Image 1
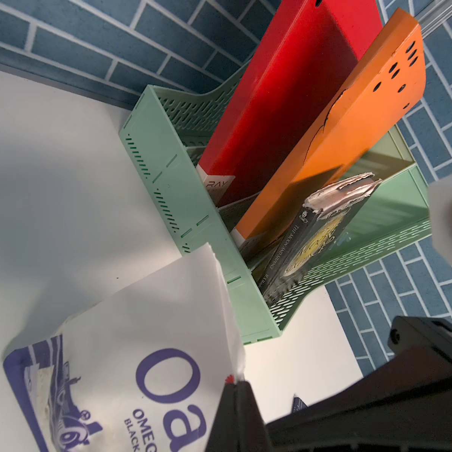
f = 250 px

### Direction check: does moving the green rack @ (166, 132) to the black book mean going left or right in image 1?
right

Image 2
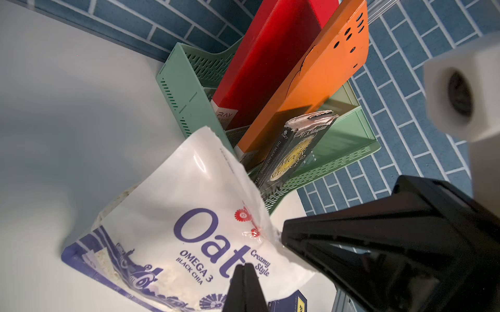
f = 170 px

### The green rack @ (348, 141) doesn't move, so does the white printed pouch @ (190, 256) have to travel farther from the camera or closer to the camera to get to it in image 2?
farther

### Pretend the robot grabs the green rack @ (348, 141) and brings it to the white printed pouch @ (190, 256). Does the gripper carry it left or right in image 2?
left

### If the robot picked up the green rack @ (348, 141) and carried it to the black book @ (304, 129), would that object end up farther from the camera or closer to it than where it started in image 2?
closer

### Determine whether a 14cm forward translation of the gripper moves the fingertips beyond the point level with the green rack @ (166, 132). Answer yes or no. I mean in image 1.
No.

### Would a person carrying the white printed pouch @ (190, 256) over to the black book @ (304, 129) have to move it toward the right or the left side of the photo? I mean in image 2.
right

